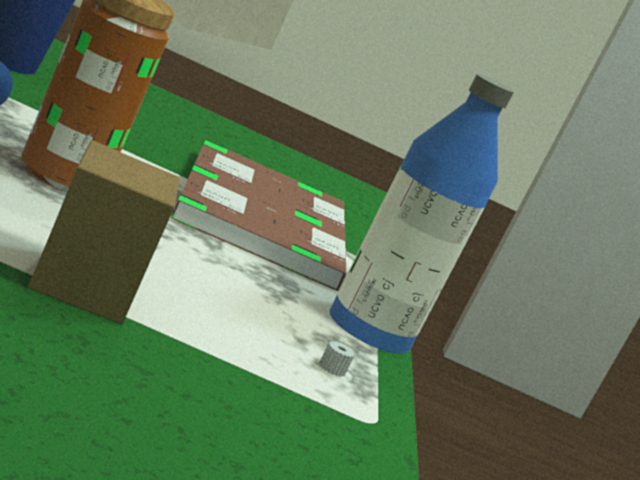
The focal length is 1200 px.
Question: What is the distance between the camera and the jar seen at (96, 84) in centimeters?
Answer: I'd say 87.1 centimetres.

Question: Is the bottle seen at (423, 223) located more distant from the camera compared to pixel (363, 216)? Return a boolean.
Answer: False

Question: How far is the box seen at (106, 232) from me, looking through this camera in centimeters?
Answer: Estimated at 71.2 centimetres.

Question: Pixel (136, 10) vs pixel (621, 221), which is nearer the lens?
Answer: The nearer one is pixel (136, 10).

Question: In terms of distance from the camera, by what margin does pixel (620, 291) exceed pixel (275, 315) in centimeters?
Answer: 231.2 centimetres more distance.

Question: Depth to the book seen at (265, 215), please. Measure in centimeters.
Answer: I'd say 101.2 centimetres.

